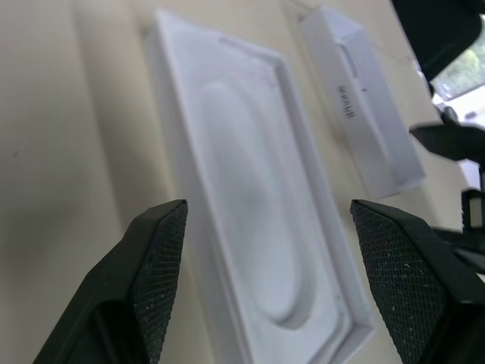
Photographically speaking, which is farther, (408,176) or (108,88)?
(408,176)

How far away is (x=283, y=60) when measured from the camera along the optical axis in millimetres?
234

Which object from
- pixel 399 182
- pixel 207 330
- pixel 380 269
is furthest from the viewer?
pixel 399 182

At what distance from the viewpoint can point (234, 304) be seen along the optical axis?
12.4cm

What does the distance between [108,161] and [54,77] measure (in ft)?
0.128

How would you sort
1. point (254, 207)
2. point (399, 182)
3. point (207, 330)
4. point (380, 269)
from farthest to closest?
1. point (399, 182)
2. point (254, 207)
3. point (207, 330)
4. point (380, 269)

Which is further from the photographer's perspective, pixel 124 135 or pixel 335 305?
pixel 335 305

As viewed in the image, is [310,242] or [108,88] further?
[310,242]

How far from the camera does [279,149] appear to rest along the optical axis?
0.654 ft

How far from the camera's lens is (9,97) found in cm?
10.4

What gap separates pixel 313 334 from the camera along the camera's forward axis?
0.159m

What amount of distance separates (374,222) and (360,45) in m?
0.332

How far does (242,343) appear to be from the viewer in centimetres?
12.2

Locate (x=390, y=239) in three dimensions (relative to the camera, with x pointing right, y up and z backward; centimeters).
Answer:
(3.8, -1.5, -7.8)

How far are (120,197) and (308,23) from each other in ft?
0.891

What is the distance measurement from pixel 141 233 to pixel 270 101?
0.162m

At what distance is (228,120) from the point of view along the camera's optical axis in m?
0.174

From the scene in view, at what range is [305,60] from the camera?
11.26 inches

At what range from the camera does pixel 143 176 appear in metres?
0.128

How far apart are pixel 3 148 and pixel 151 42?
0.092 metres

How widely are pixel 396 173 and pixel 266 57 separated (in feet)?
0.628

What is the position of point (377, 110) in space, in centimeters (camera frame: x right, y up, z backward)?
(15.2, 8.2, -33.6)

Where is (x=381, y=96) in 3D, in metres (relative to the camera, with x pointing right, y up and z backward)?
(0.158, 0.099, -0.339)
